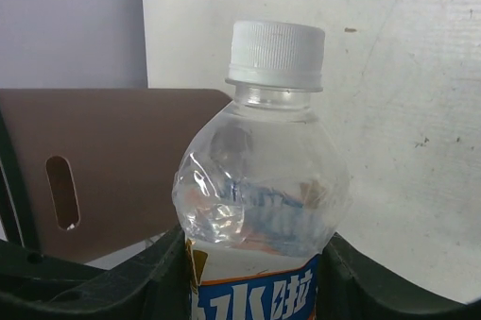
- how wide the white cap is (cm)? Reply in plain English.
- For the white cap, the width is 1.8 cm.
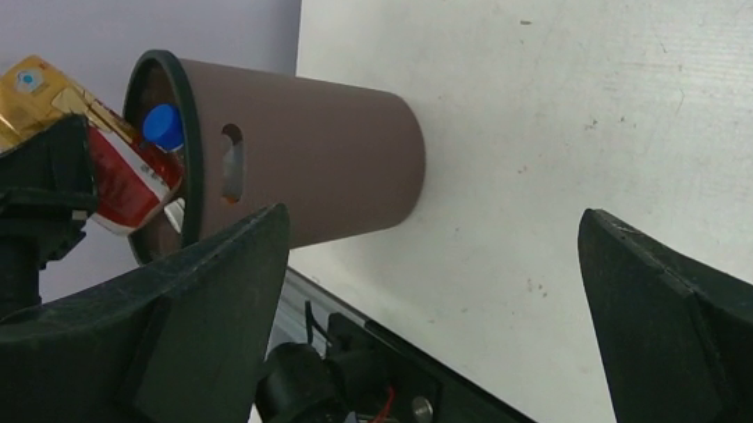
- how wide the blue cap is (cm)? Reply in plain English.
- For the blue cap, the width is 2.9 cm.
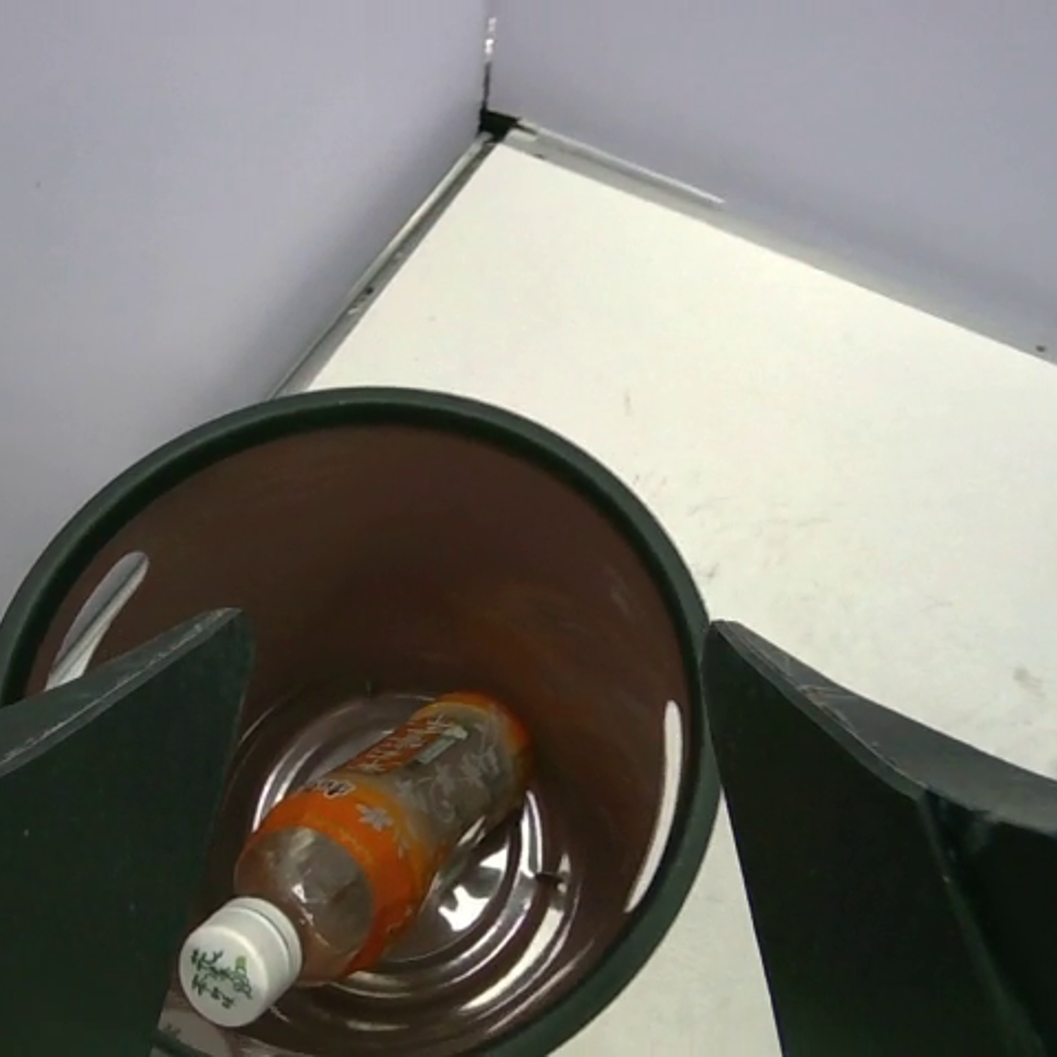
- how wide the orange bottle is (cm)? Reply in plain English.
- For the orange bottle, the width is 5.6 cm.
